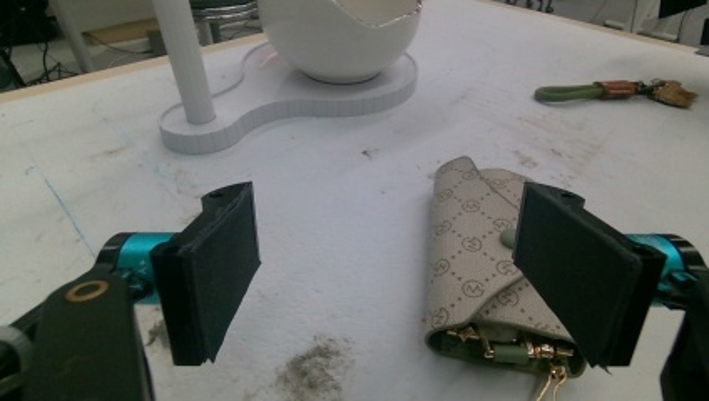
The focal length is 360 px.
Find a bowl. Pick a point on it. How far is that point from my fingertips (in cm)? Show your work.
Where the fingertips would meet: pixel (385, 224), depth ≈ 11.4 cm
Bowl: pixel (340, 39), depth ≈ 26.6 cm
Forward = object depth - fingertip depth = 26.6 - 11.4 = 15.2 cm
Right of the fingertips ≈ -2.0 cm
Down from the fingertips ≈ -12.6 cm
Distance = sqrt(forward^2 + right^2 + down^2) = sqrt(15.2^2 + (-2.0)^2 + (-12.6)^2) = 19.8 cm
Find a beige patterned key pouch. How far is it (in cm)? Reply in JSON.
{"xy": [495, 328], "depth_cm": 14.2}
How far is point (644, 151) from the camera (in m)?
0.285
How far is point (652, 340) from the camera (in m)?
0.163
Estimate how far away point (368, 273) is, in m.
0.183
